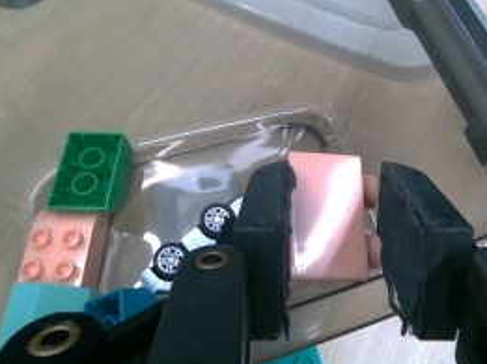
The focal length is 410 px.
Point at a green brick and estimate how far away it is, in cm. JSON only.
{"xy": [92, 172], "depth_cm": 22.4}
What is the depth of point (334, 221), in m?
0.106
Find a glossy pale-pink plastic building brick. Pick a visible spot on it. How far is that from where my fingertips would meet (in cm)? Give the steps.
Where the fingertips would meet: at (334, 204), depth ≈ 11.4 cm
Glossy pale-pink plastic building brick: at (66, 247), depth ≈ 20.7 cm
Forward = object depth − fingertip depth = 20.7 − 11.4 = 9.3 cm
Right of the fingertips ≈ -13.0 cm
Down from the fingertips ≈ 2.8 cm
Total distance = √(forward² + right² + down²) = √(9.3² + (-13.0)² + 2.8²) = 16.2 cm
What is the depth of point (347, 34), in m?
0.303
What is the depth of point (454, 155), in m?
0.273
